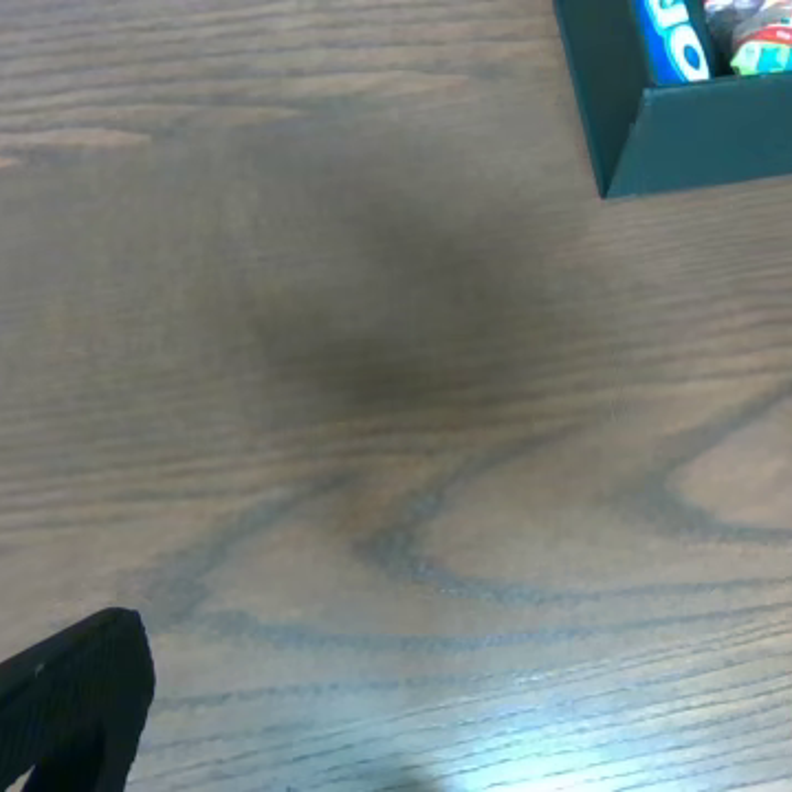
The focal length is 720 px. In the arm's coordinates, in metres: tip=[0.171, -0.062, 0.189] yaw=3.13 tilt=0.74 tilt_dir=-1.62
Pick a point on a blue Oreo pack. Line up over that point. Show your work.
Blue Oreo pack: pixel (680, 64)
Going straight down, the gripper lands at: (453, 620)
Gap right in the image ~ 0.092 m
Gap up in the image ~ 0.229 m
Image right, in the arm's axes = (cos(yaw), sin(yaw)) = (cos(3.13), sin(3.13)) = (-1.000, 0.012)
Image up, in the arm's axes = (-sin(yaw), cos(yaw)) = (-0.012, -1.000)
Move = gap right * image right + gap up * image up = 0.092 * (-1.000, 0.012) + 0.229 * (-0.012, -1.000) = (-0.095, -0.228) m
New position = tip + move = (0.171, -0.062) + (-0.095, -0.228) = (0.076, -0.290) m
Length of the move = sqrt((-0.095)**2 + (-0.228)**2) = 0.247 m
Lined up to begin with (within 0.02 m)? 0.247 >= 0.02, so no
